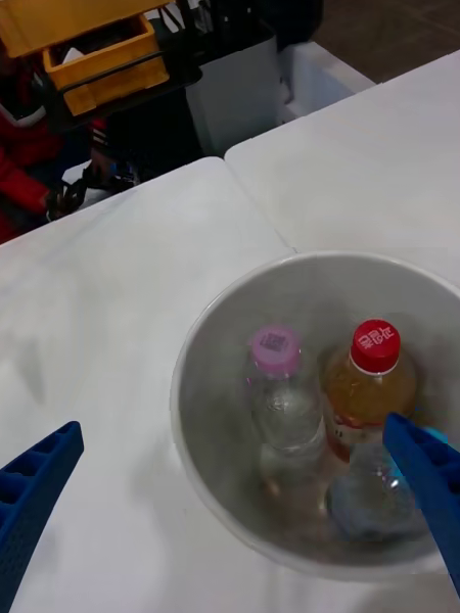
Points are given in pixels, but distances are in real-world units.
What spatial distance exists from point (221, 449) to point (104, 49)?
100.3cm

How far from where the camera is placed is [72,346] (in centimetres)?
58.1

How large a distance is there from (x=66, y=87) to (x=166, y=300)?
2.290ft

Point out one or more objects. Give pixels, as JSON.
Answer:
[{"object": "small clear plastic bottle", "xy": [279, 395]}]

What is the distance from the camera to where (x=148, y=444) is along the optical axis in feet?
1.566

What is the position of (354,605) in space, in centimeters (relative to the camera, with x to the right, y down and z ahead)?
(11.3, 27.3, 35.5)

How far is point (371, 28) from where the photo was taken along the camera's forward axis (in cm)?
245.0

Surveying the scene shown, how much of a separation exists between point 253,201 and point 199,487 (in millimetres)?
537

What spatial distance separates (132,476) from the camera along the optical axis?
459 mm

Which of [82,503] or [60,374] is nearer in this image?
[82,503]

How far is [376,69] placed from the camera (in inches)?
84.49

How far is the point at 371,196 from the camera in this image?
0.636m

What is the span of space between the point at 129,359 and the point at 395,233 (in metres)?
0.421

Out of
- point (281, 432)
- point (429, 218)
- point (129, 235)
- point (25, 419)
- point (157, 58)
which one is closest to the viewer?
point (281, 432)

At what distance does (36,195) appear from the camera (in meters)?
1.467

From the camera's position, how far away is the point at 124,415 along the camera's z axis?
50.6 centimetres

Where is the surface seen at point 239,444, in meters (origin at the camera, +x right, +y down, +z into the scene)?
(0.008, 0.118, 0.340)

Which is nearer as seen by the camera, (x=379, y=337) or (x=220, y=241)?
(x=379, y=337)
